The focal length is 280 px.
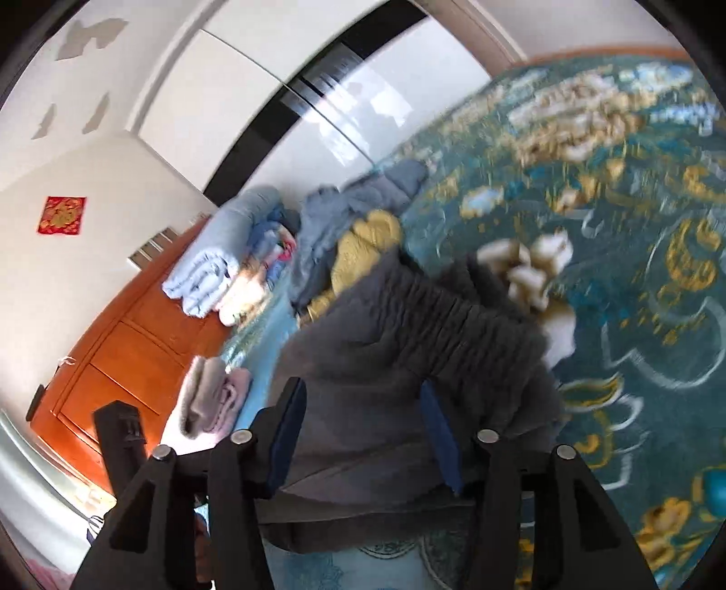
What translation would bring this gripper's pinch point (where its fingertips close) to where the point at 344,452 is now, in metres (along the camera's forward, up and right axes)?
(0.002, -0.036, -0.010)

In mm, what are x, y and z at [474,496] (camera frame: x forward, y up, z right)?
(61, -51, 31)

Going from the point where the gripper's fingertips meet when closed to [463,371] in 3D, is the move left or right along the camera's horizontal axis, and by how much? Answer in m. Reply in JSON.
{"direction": "right", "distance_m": 0.046}

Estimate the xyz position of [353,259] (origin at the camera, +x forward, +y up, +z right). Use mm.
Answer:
(442, 85, -13)

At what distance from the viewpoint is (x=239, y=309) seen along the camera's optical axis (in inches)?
45.69

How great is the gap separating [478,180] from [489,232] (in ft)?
0.503

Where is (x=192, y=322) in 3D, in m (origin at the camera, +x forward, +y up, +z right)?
(1.217, -0.052, -0.849)

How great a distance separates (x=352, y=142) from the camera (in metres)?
1.548

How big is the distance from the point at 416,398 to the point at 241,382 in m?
0.567

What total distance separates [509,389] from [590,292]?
3.98 inches

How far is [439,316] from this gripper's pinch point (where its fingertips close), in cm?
5.2

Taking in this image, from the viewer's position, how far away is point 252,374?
0.621 m

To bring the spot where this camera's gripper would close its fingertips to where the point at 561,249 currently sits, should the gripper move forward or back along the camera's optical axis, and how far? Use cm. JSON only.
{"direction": "forward", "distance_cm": 4.9}

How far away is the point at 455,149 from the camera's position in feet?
1.815

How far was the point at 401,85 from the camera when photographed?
1.284 metres

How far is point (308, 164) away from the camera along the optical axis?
5.373 feet

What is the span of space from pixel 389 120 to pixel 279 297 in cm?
134.3

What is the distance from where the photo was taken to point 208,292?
1039 mm

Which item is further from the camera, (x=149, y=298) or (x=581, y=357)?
(x=149, y=298)

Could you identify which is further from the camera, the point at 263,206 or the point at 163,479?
the point at 263,206

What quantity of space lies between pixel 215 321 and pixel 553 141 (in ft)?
4.989

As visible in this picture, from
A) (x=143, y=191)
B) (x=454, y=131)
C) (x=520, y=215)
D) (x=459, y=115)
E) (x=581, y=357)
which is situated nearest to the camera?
(x=581, y=357)

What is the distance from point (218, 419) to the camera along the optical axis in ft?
1.616

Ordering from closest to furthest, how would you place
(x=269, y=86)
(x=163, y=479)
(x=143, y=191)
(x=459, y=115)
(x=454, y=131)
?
(x=163, y=479) → (x=454, y=131) → (x=459, y=115) → (x=269, y=86) → (x=143, y=191)

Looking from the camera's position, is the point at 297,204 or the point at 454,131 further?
the point at 297,204

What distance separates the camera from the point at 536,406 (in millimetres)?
106

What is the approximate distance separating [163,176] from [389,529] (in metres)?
2.523
